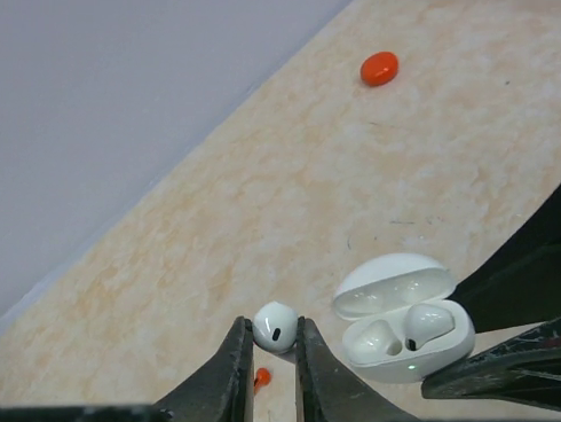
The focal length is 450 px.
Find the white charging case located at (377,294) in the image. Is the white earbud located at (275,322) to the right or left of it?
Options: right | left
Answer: left
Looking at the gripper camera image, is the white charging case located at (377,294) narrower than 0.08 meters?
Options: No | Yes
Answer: Yes
